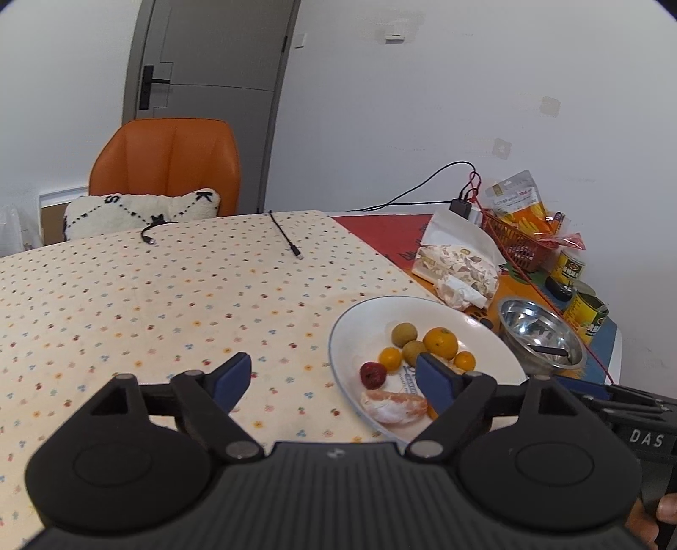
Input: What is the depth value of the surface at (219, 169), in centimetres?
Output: 78.8 centimetres
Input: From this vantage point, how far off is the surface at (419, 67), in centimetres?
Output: 87.1 centimetres
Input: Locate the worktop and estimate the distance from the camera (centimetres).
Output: (169, 296), 33.0 centimetres
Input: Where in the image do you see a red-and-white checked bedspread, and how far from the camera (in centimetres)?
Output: I don't see the red-and-white checked bedspread anywhere in the frame.
